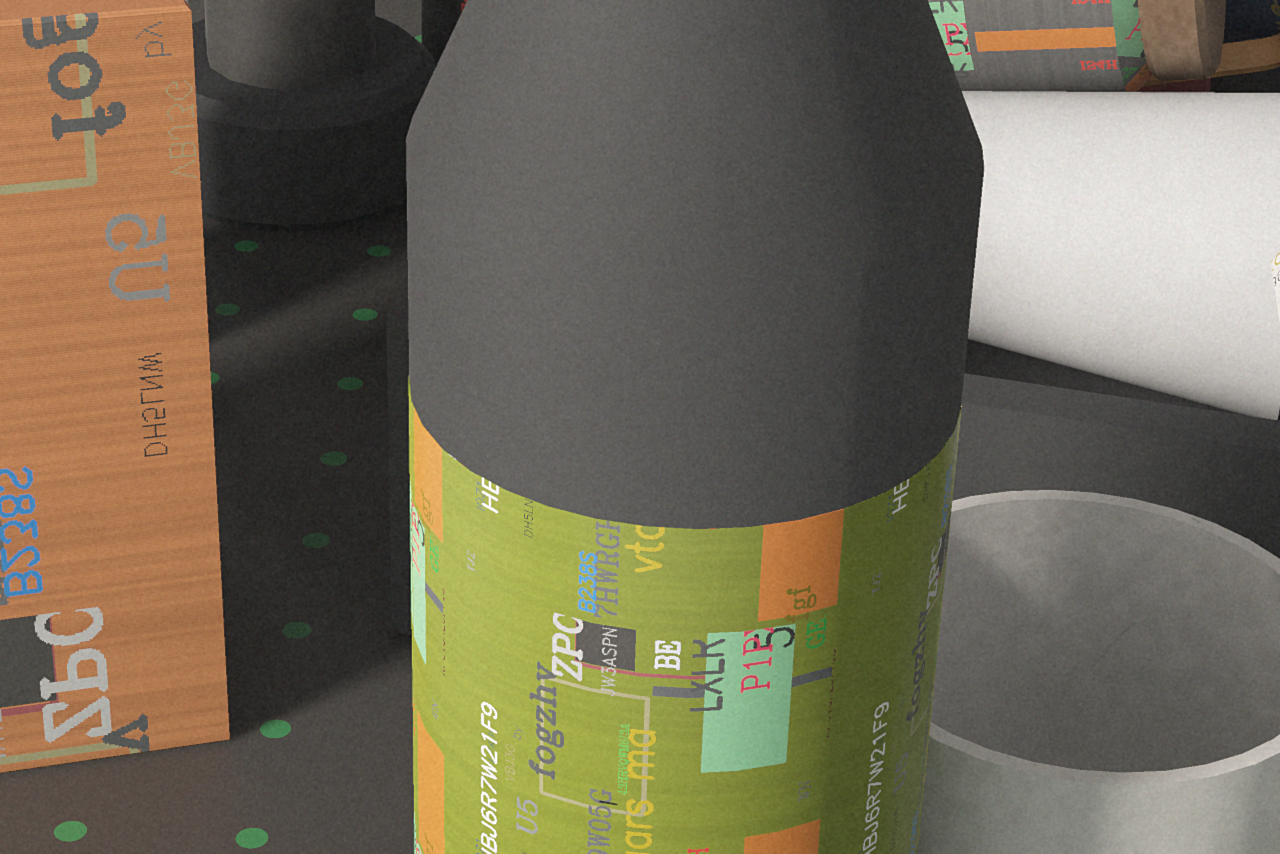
### Out of the mug located at (1103, 682) and pixel (525, 676), which is closer in? Reply in plain English.
Looking at the mug located at (1103, 682) and pixel (525, 676), what sits nearer the lens is pixel (525, 676).

### Give me the range from the camera to pixel (746, 143). Report lengths in centimeters. Reply in plain English.
From the lens, pixel (746, 143) is about 35.4 centimeters away.

### Need depth of pixel (840, 255) from the camera. Report lengths in centimeters. Reply in plain English.
Pixel (840, 255) has a depth from the camera of 35.9 centimeters.

